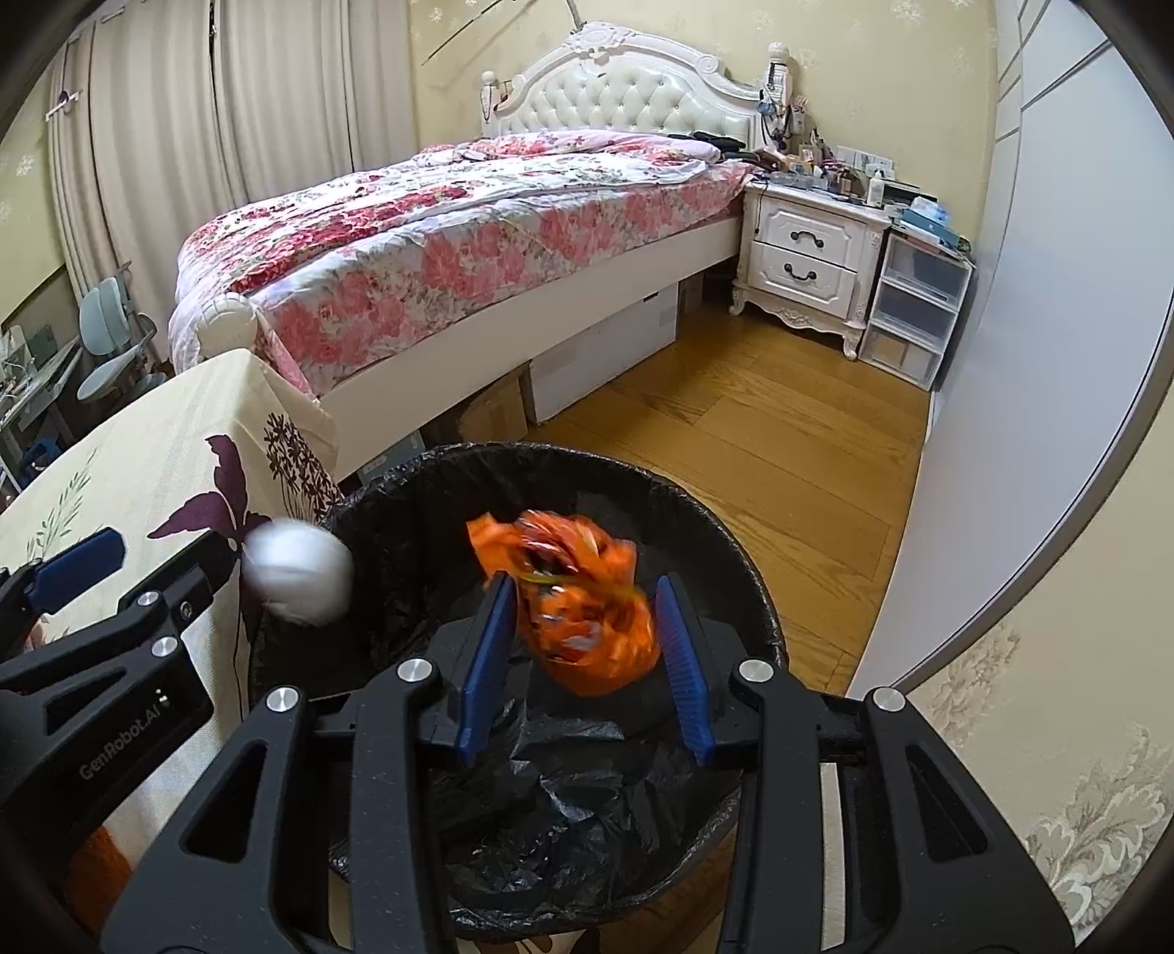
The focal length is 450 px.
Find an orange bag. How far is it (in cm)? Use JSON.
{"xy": [585, 617], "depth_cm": 11.0}
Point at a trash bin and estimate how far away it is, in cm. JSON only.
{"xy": [621, 789], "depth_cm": 19.1}
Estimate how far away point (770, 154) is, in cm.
133.4
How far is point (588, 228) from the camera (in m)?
0.923
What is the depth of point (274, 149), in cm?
169.7
